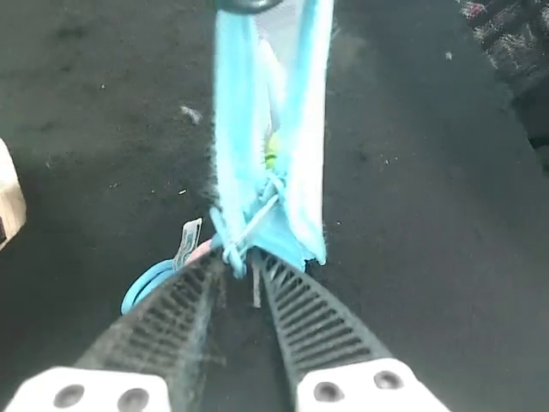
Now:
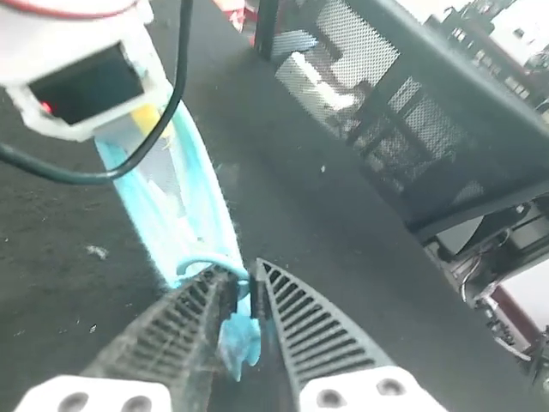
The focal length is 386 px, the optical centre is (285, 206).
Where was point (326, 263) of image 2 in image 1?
[429, 171]
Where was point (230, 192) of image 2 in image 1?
[339, 74]
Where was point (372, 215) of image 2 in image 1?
[495, 125]
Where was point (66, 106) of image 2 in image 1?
out of view
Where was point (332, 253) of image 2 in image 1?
[438, 161]
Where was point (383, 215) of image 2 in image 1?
[509, 127]
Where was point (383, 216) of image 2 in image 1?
[508, 128]
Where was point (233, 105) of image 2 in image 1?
out of view
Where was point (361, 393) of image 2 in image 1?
on the gripper
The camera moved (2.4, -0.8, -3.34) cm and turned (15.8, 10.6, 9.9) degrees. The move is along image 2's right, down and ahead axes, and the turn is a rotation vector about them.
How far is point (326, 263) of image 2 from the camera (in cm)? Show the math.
Match in image 1: (429, 171)
Lens distortion: small
With the camera's turn undone = (429, 171) rotated by (-15.8, -10.6, -9.9) degrees = (354, 260)
Shift in x = 354 - 326 = 28 px
Pixels from centre = 354 - 285 = 69 px
Depth = (focal length * move right - pixels from centre * move ahead) / shift = (386 * 2.4 - 69 * (-3.34)) / 28 = (926.4 - (-230.46)) / 28 = 1156.86 / 28 = 41.3 cm
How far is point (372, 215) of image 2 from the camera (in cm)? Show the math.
Match in image 1: (495, 125)
Lens distortion: small
With the camera's turn undone = (495, 125) rotated by (-15.8, -10.6, -9.9) degrees = (399, 209)
Shift in x = 399 - 372 = 27 px
Pixels from centre = 399 - 285 = 114 px
Depth = (focal length * move right - pixels from centre * move ahead) / shift = (386 * 2.4 - 114 * (-3.34)) / 27 = (926.4 - (-380.76)) / 27 = 1307.16 / 27 = 48.4 cm
